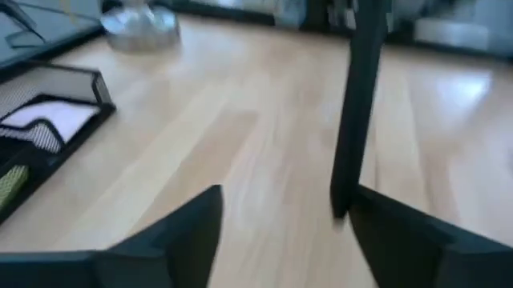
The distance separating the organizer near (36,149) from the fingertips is 0.236 m.
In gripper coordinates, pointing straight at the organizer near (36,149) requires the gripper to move down.
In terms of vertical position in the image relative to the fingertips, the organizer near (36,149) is further up.
